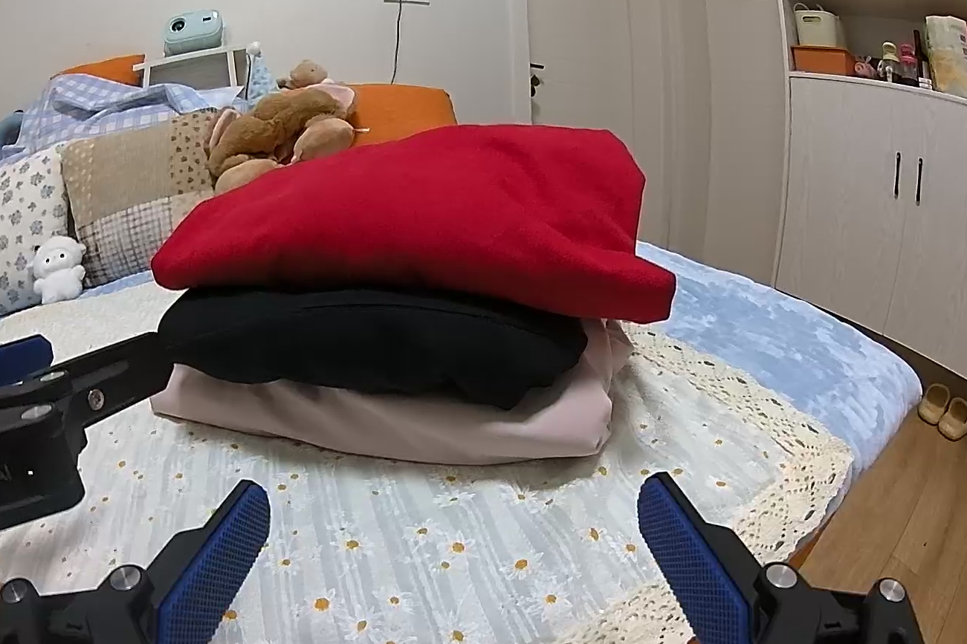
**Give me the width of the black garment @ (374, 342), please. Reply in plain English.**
Measured across, the black garment @ (374, 342) comes to 5.0 cm.

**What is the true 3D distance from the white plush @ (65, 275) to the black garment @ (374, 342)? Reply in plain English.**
From the white plush @ (65, 275) to the black garment @ (374, 342) it is 93.8 cm.

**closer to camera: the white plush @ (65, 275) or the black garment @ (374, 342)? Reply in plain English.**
In the comparison between the white plush @ (65, 275) and the black garment @ (374, 342), the closer to the camera is the black garment.

